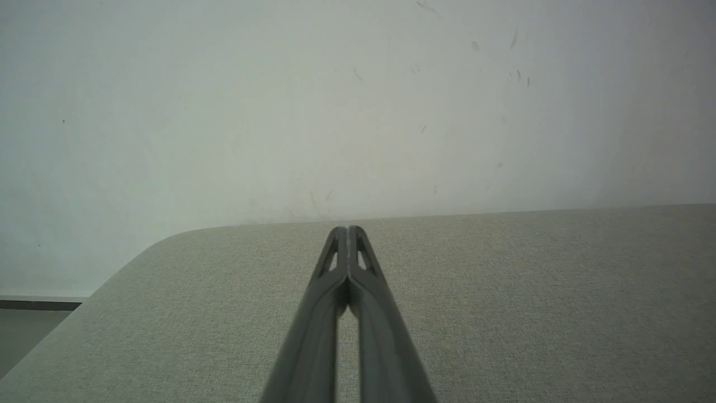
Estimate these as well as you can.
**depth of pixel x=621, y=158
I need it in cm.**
53

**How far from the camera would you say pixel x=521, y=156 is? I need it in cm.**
54

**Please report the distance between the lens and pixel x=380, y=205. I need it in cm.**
61

